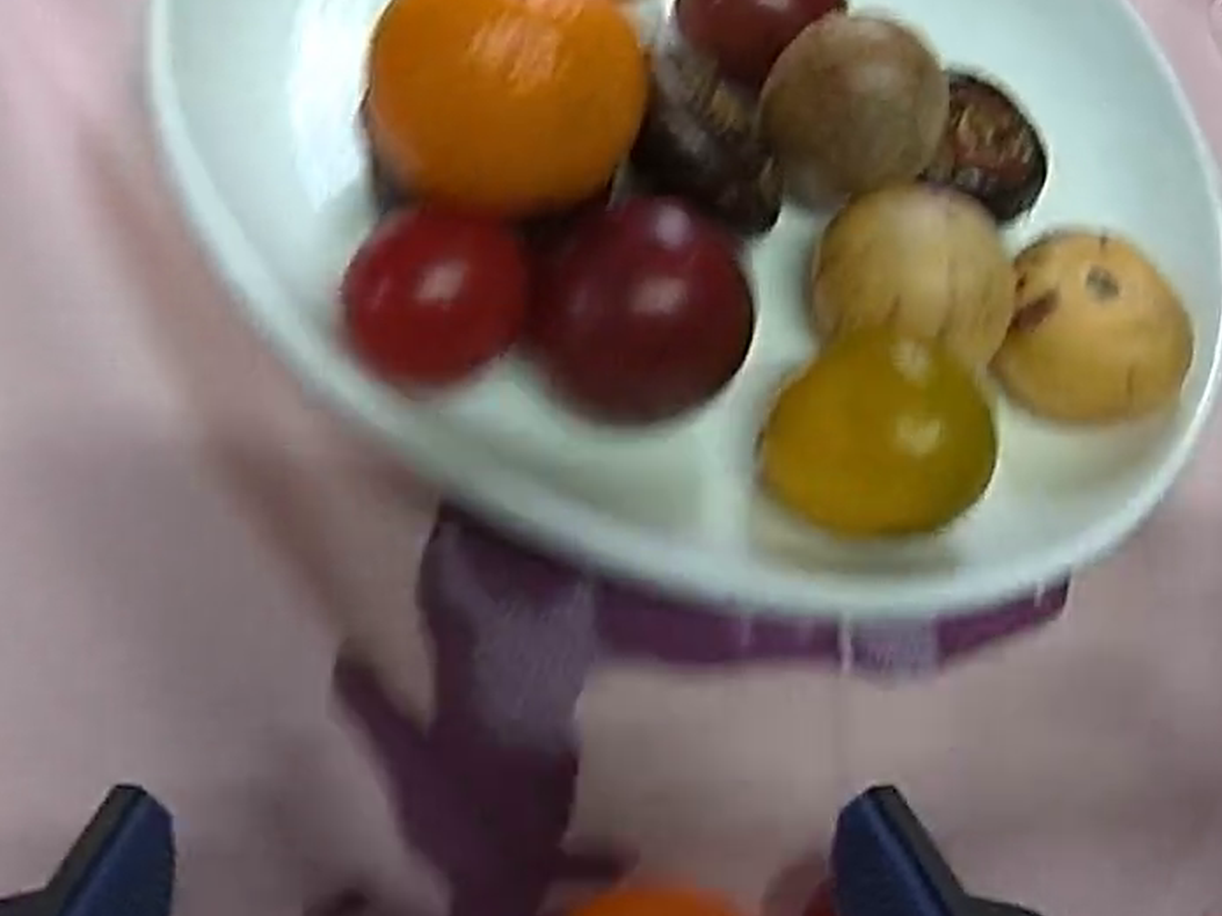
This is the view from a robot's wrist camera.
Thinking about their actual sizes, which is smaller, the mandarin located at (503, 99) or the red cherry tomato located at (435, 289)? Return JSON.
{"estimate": "red cherry tomato"}

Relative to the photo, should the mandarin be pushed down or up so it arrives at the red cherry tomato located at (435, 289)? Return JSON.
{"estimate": "down"}

